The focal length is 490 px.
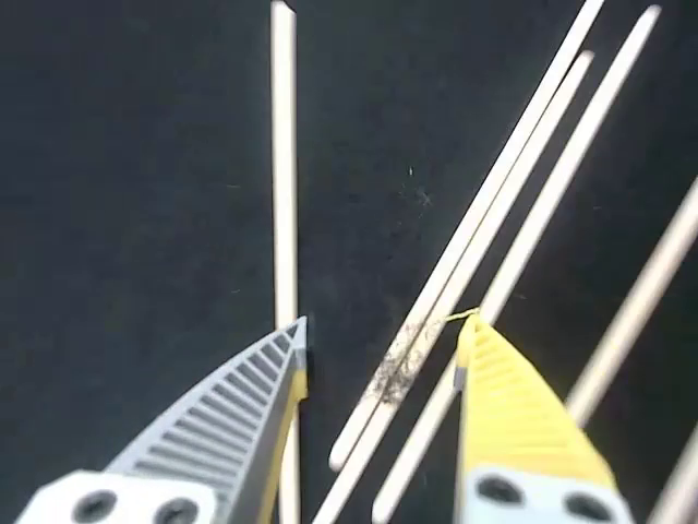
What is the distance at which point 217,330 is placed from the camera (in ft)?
0.594

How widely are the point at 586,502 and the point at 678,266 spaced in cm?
13.0

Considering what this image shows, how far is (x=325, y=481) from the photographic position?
17.6 cm

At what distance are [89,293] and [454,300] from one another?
0.134 metres

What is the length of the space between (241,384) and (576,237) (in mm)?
128

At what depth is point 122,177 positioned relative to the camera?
18.6cm

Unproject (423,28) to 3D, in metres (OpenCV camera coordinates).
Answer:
(0.031, -0.082, 0.181)

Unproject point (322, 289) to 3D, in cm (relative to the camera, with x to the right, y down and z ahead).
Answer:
(-0.5, 1.2, 17.9)

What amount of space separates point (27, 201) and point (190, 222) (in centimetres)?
6.3

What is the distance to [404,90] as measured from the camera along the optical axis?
180mm

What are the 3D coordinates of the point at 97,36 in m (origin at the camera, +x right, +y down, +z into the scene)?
(-0.091, -0.083, 0.189)

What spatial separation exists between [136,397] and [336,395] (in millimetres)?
73

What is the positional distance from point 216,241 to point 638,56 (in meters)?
0.164

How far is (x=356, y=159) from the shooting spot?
180mm

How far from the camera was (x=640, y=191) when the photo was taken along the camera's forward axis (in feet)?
0.567

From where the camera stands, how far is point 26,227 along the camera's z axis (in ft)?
0.617

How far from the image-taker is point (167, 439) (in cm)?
8.9

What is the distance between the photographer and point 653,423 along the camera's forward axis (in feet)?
0.556
